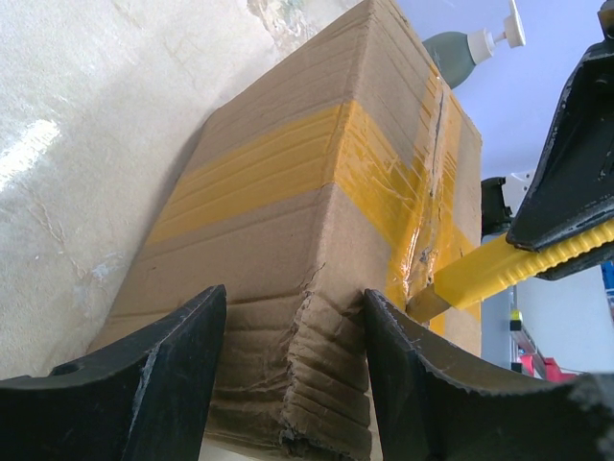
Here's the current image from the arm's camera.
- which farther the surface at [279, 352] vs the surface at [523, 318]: The surface at [523, 318].
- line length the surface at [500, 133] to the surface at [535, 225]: 32.0 inches.
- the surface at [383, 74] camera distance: 7.6 inches.
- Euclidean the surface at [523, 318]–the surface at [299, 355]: 46.7 inches.
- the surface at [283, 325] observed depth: 4.7 inches.
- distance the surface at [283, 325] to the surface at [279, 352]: 0.4 inches.
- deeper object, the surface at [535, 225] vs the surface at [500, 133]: The surface at [500, 133].
